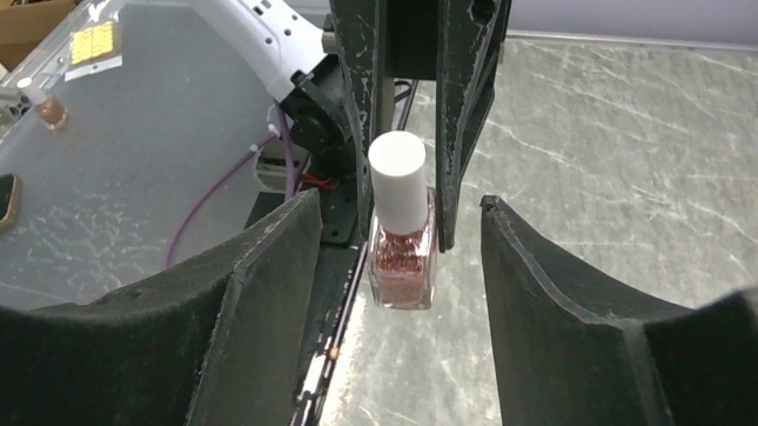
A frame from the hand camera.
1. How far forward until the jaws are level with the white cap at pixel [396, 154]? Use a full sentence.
The gripper's remaining advance to be level with the white cap at pixel [396, 154] is 0.5 centimeters.
